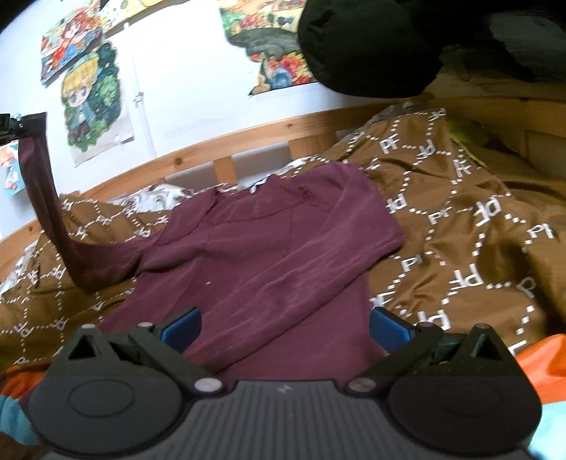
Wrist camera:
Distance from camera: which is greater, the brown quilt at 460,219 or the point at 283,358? The brown quilt at 460,219
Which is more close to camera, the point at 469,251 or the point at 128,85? The point at 469,251
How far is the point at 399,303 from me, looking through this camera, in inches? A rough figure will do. 8 inches
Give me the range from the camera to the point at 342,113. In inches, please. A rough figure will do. 23 inches
